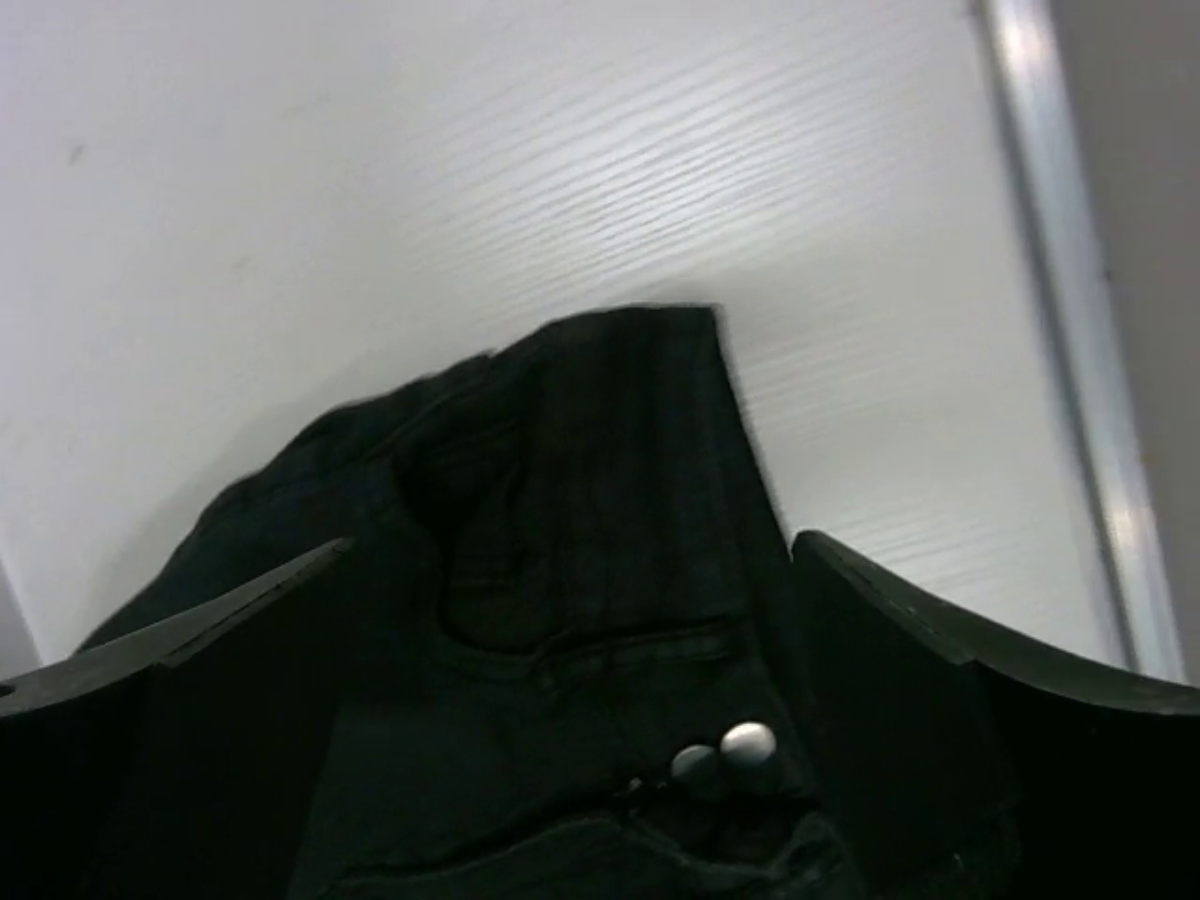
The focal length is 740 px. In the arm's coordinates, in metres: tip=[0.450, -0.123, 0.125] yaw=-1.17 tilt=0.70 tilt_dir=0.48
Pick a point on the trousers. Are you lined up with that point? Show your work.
Trousers: at (572, 702)
Where the gripper would land if lowered straight down: (608, 466)
Error right in the image ≈ -0.012 m
Error up in the image ≈ -0.081 m
Image right, in the arm's axes = (cos(yaw), sin(yaw)) = (cos(-1.17), sin(-1.17)) = (0.390, -0.921)
Image up, in the arm's axes = (-sin(yaw), cos(yaw)) = (0.921, 0.390)
Move = error right × image right + error up × image up = -0.012 × (0.390, -0.921) + (-0.081) × (0.921, 0.390) = (-0.079, -0.021) m
New position = tip + move = (0.450, -0.123) + (-0.079, -0.021) = (0.371, -0.144) m
Distance to move = √((-0.079)² + (-0.021)²) = 0.082 m
Lined up (within 0.02 m)? 0.082 ≥ 0.02, so no
